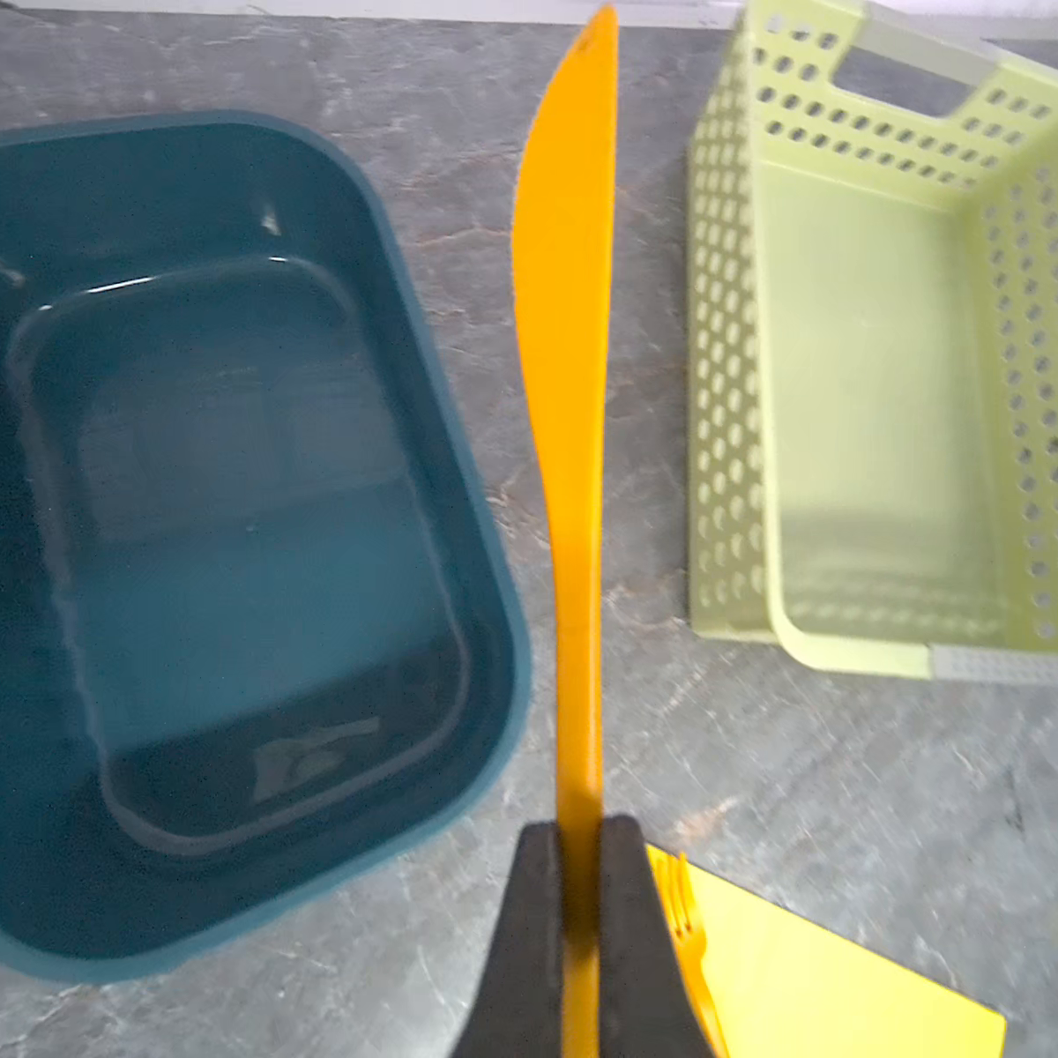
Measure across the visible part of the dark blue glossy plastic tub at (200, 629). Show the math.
Physical size ≈ 24.3 cm
Opposite edges: (90, 123), (262, 920)
Apparent size = √((262 - 90)² + (920 - 123)²) = 815 px
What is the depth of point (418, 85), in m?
0.313
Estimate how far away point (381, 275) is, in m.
0.229
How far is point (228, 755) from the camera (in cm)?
22.4
